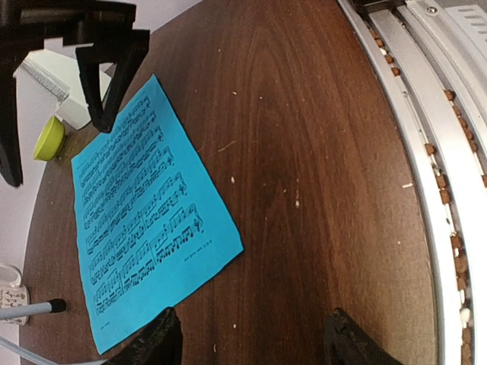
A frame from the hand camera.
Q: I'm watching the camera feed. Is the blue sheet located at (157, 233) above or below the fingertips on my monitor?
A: Above
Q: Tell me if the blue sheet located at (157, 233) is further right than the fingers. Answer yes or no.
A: No
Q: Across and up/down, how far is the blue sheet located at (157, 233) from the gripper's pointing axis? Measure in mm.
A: left 82 / down 33
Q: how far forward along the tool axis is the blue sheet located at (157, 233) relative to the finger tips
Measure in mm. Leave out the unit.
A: 112
